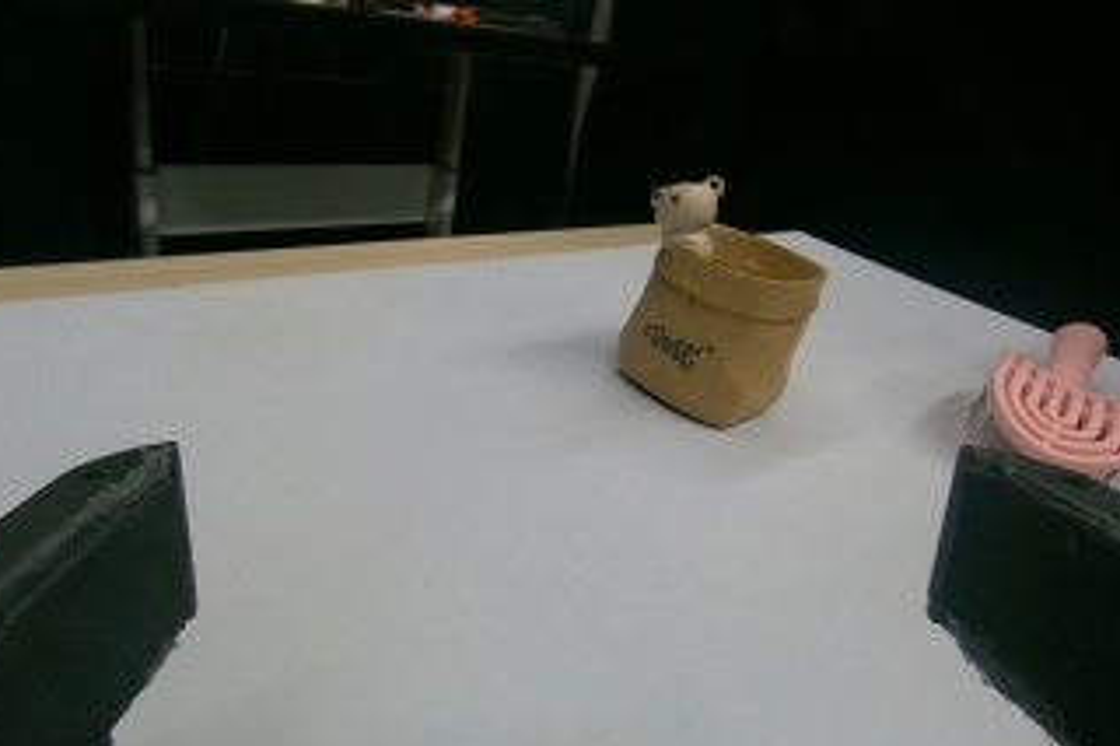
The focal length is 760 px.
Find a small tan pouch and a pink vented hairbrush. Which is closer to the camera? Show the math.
Small tan pouch: pixel (719, 327), depth: about 34.2 cm
Pink vented hairbrush: pixel (1069, 408), depth: about 38.3 cm
Depths: 34.2 < 38.3
Closer to the camera: small tan pouch
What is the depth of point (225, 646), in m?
0.205
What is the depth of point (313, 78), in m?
1.691
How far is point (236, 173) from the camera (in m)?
1.672
